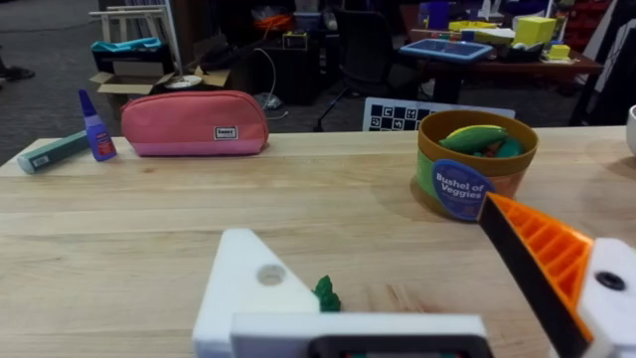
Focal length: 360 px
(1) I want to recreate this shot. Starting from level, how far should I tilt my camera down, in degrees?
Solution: 32
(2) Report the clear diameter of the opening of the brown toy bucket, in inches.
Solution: 5.2
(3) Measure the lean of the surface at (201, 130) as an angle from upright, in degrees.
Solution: 12
